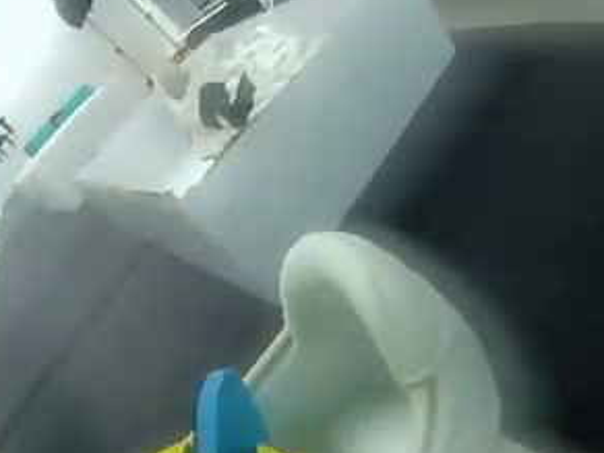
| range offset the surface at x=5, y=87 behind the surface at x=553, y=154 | 122.6 inches. |
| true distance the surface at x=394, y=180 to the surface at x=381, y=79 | 3.1 inches. |
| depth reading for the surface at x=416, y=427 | 3.6 inches. |
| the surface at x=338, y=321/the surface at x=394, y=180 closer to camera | The surface at x=338, y=321. |
